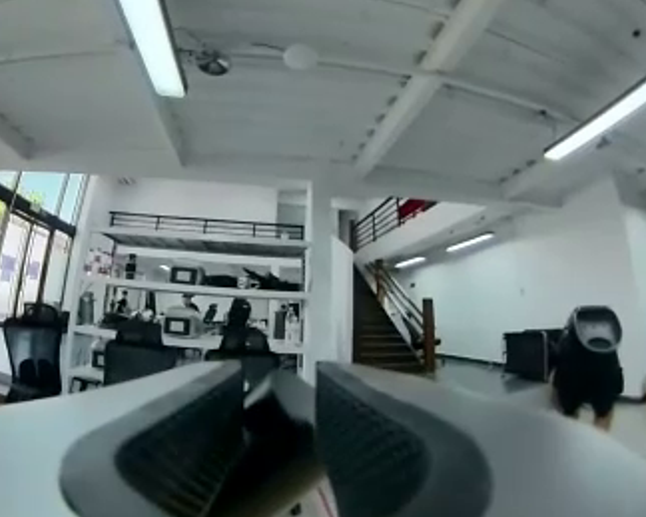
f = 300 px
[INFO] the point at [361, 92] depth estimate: 2.06 m
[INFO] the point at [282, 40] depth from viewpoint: 1.55 m
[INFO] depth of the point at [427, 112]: 2.29 m
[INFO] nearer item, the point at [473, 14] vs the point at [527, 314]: the point at [473, 14]
